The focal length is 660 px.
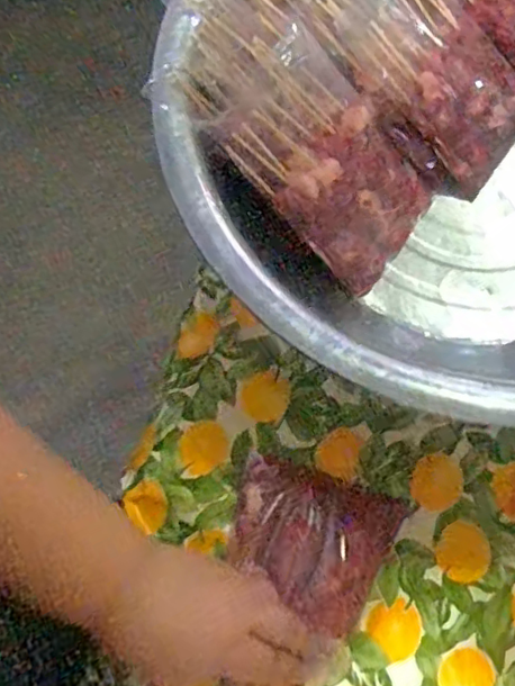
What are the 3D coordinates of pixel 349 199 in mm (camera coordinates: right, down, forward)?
(85, -134, 591)

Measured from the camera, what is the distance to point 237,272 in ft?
1.657

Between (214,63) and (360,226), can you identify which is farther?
(360,226)

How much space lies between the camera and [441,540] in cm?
58.7

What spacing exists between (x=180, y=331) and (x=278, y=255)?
130mm

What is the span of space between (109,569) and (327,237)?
316 millimetres

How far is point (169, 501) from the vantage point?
0.611 metres

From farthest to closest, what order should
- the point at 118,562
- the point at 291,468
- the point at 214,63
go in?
the point at 291,468, the point at 214,63, the point at 118,562

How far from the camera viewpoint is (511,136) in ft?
2.104

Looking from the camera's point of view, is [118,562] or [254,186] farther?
[254,186]

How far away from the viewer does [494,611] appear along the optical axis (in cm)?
56.2

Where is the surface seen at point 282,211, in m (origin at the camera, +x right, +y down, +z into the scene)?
(0.024, -0.121, 0.589)

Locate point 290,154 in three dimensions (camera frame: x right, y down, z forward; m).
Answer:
(0.031, -0.174, 0.588)

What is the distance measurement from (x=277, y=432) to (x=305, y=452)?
3.1cm

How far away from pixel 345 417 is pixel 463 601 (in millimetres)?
179

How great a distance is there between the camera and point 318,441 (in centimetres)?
61.2

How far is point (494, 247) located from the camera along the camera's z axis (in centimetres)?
64.4

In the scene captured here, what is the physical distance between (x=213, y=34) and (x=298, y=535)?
1.429 ft

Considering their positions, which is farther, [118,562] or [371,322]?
[371,322]

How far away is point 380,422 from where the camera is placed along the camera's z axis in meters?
0.619

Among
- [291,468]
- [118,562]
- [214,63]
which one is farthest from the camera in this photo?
[291,468]

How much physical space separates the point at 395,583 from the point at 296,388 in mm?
185

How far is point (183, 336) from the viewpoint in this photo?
657 millimetres
